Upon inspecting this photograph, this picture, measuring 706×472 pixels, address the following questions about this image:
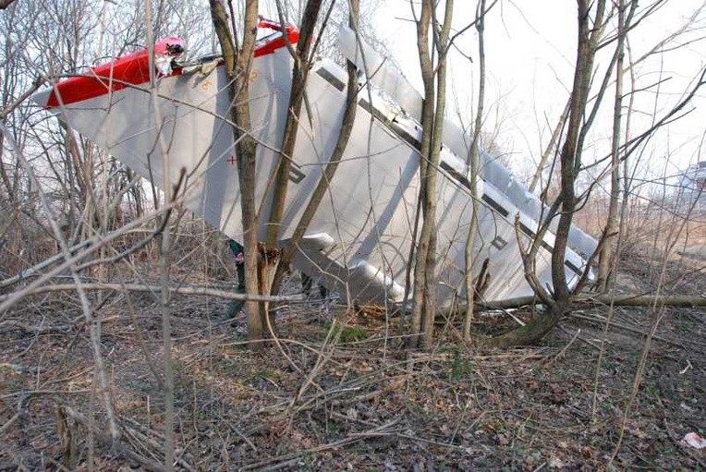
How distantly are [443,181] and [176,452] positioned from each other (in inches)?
111

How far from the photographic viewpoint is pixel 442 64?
3.76 meters

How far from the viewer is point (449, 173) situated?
14.0 ft

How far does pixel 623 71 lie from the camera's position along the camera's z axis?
201 inches

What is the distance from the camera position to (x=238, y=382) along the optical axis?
3.56 meters

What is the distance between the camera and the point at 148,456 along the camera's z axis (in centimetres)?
259

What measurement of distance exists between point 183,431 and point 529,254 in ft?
8.95

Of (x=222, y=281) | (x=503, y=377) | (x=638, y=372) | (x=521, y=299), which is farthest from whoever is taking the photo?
(x=222, y=281)

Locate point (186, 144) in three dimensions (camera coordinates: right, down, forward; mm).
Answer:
(-1304, -715, 4008)

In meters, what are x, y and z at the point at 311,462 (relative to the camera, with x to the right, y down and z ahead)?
(-0.22, 1.22, 2.75)

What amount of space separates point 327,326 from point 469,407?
57.7 inches

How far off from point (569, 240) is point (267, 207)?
2.88 metres

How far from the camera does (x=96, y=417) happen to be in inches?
116

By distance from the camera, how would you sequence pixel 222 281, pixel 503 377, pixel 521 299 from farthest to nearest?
pixel 222 281 → pixel 521 299 → pixel 503 377

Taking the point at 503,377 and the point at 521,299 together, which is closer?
the point at 503,377

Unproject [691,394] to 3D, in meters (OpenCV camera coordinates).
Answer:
(2.43, 1.14, 3.68)

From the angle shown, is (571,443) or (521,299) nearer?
(571,443)

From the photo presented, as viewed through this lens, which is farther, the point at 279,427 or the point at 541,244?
the point at 541,244

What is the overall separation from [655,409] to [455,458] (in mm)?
1608

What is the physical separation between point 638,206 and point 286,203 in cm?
326

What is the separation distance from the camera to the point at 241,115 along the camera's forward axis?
3639 mm

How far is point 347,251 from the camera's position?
4.45 meters

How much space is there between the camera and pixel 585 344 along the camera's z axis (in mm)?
4391
